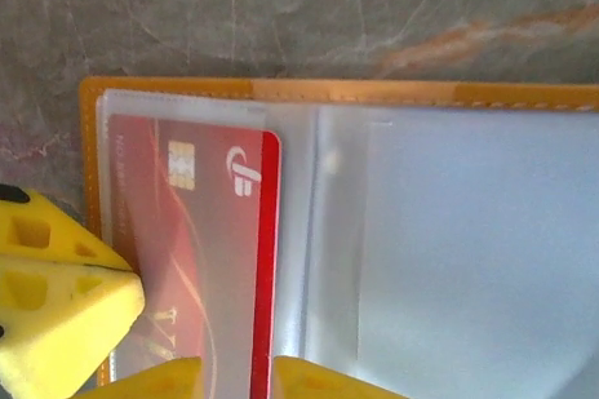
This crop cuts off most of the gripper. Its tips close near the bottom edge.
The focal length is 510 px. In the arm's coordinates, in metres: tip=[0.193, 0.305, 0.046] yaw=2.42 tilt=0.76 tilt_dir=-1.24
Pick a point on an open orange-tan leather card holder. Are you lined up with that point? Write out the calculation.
Open orange-tan leather card holder: at (336, 88)
Going straight down, the gripper lands at: (299, 345)
Error right in the picture ≈ 0.005 m
Error up in the picture ≈ 0.055 m
Picture right, in the arm's axes = (cos(yaw), sin(yaw)) = (cos(2.42), sin(2.42)) = (-0.751, 0.661)
Picture up, in the arm's axes = (-sin(yaw), cos(yaw)) = (-0.661, -0.751)
Move = error right * picture right + error up * picture up = 0.005 * (-0.751, 0.661) + 0.055 * (-0.661, -0.751) = (-0.040, -0.038) m
Target = tip + move = (0.193, 0.305) + (-0.040, -0.038) = (0.153, 0.267) m
Length of the move = sqrt((-0.040)^2 + (-0.038)^2) = 0.055 m
Lined up (within 0.02 m)? 0.055 >= 0.02, so no
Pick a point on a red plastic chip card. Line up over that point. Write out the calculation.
Red plastic chip card: at (194, 247)
Going straight down, the gripper lands at: (299, 345)
Error right in the picture ≈ -0.027 m
Error up in the picture ≈ 0.019 m
Picture right, in the arm's axes = (cos(yaw), sin(yaw)) = (cos(2.42), sin(2.42)) = (-0.751, 0.661)
Picture up, in the arm's axes = (-sin(yaw), cos(yaw)) = (-0.661, -0.751)
Move = error right * picture right + error up * picture up = -0.027 * (-0.751, 0.661) + 0.019 * (-0.661, -0.751) = (0.008, -0.032) m
Target = tip + move = (0.193, 0.305) + (0.008, -0.032) = (0.201, 0.273) m
Length of the move = sqrt(0.008^2 + (-0.032)^2) = 0.033 m
Lined up before moving (within 0.02 m)? 0.033 >= 0.02, so no
